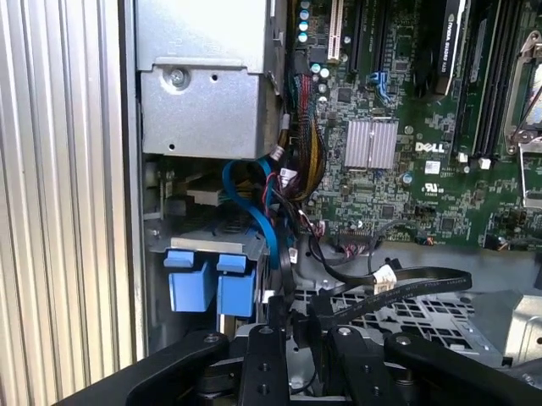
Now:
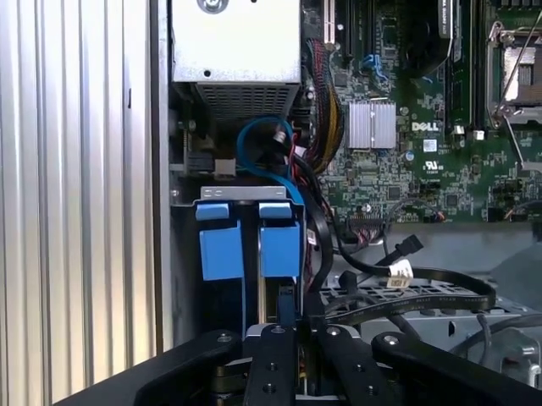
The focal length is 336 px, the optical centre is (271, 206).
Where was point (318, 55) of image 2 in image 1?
[306, 89]
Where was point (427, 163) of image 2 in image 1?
[426, 185]
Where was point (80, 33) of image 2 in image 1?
[98, 36]
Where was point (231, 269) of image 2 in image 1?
[195, 305]
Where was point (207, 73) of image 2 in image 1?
[171, 146]
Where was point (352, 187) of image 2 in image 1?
[346, 203]
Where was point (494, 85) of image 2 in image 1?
[517, 105]
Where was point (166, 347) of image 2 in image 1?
[140, 360]
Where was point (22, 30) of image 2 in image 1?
[48, 33]
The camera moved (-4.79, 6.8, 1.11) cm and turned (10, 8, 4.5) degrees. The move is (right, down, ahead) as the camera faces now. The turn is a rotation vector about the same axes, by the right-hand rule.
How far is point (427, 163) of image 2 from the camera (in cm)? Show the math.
Match in image 1: (426, 185)
Lens distortion: small
With the camera's turn undone = (426, 185) rotated by (-10, -8, -4.5) degrees = (373, 234)
Shift in y = 234 − 163 = 71 px
Pixels from centre = 234 − 206 = 28 px
Depth = (focal length × move down − pixels from centre × move ahead) / shift = (336 × 6.8 − 28 × 1.11) / 71 = (2284.8 − 31.08) / 71 = 2253.72 / 71 = 31.7 cm
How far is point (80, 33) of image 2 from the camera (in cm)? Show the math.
Match in image 1: (98, 36)
Lens distortion: small
With the camera's turn undone = (98, 36) rotated by (-10, -8, -4.5) degrees = (37, 109)
Shift in y = 109 − 33 = 76 px
Pixels from centre = 109 − 206 = -97 px
Depth = (focal length × move down − pixels from centre × move ahead) / shift = (336 × 6.8 − (-97) × 1.11) / 76 = (2284.8 − (-107.67)) / 76 = 2392.47 / 76 = 31.5 cm
